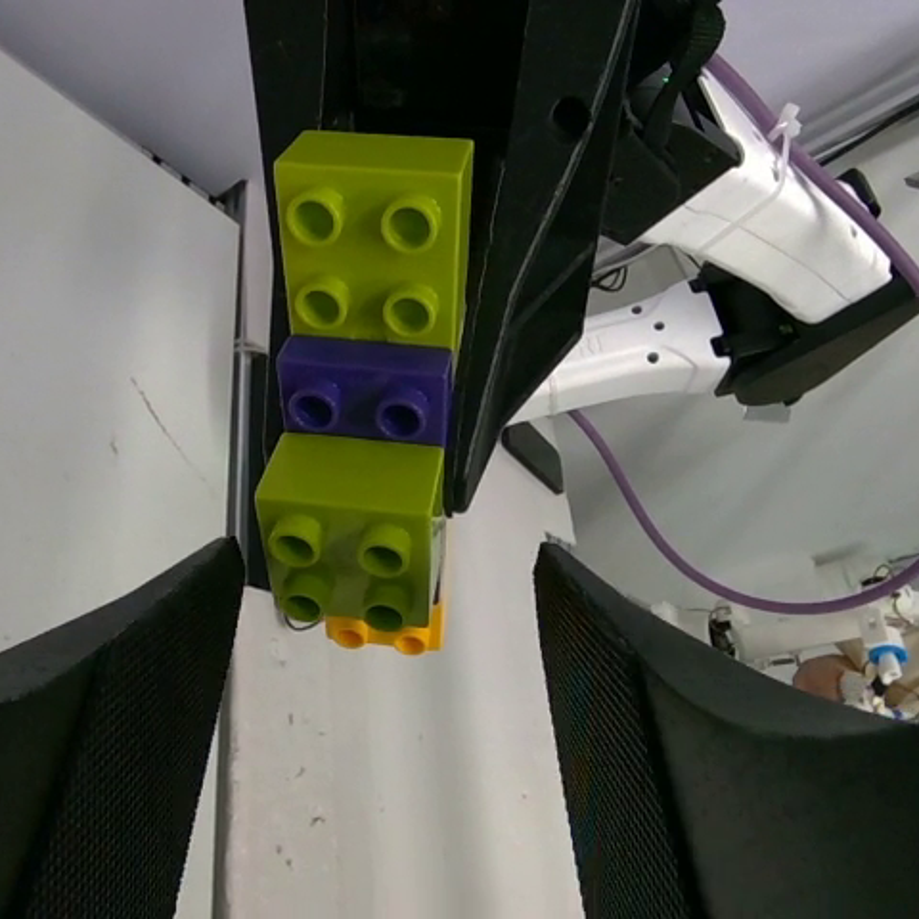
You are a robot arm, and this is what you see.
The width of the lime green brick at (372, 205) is 0.031 m.
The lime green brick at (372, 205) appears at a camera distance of 0.121 m.
